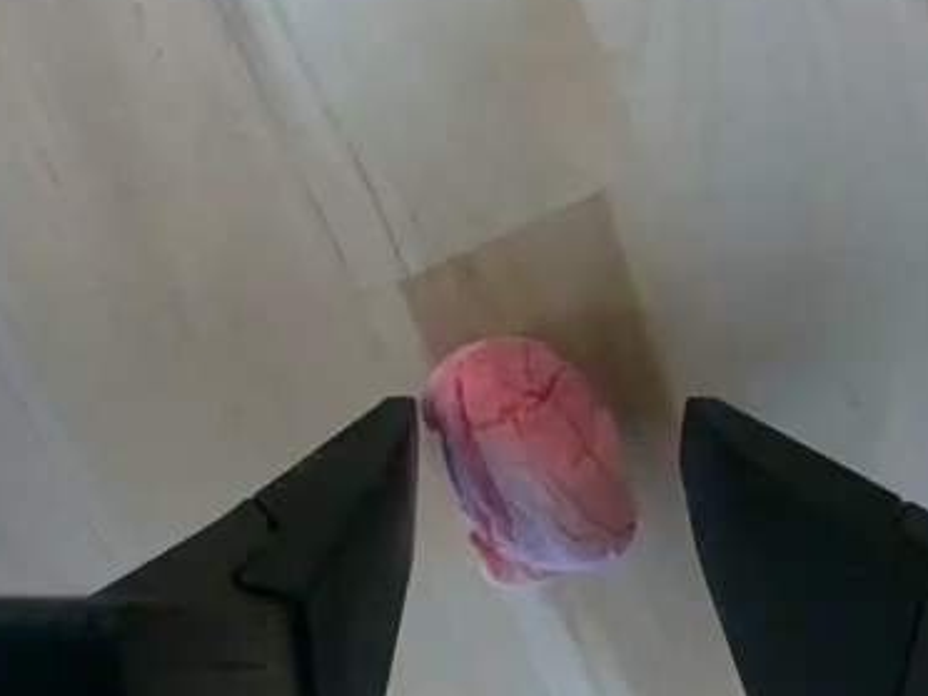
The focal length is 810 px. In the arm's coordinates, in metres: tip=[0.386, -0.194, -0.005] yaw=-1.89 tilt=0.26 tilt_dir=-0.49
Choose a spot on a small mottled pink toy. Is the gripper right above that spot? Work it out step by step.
Small mottled pink toy: at (517, 415)
Going straight down, the gripper lands at: (566, 440)
Gap right in the picture ~ -0.008 m
Gap up in the picture ~ 0.007 m
Picture right, in the arm's axes = (cos(yaw), sin(yaw)) = (cos(-1.89), sin(-1.89)) = (-0.314, -0.949)
Picture up, in the arm's axes = (-sin(yaw), cos(yaw)) = (0.949, -0.314)
Move = gap right * picture right + gap up * picture up = -0.008 * (-0.314, -0.949) + 0.007 * (0.949, -0.314) = (0.009, 0.005) m
New position = tip + move = (0.386, -0.194) + (0.009, 0.005) = (0.395, -0.189) m
Length of the move = sqrt(0.009**2 + 0.005**2) = 0.010 m
Lined up (within 0.02 m)? 0.010 < 0.02, so yes
